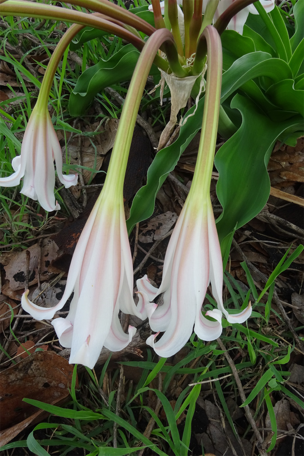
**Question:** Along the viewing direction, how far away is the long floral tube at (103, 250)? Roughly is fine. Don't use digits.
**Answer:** one hundred sixty-nine millimetres

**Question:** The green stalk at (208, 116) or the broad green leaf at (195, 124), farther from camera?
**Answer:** the broad green leaf

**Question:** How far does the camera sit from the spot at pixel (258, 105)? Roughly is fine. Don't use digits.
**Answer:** two hundred eighty millimetres

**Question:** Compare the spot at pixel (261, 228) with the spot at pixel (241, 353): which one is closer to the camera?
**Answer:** the spot at pixel (241, 353)

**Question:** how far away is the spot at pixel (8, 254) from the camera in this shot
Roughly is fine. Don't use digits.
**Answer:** three hundred thirty-nine millimetres

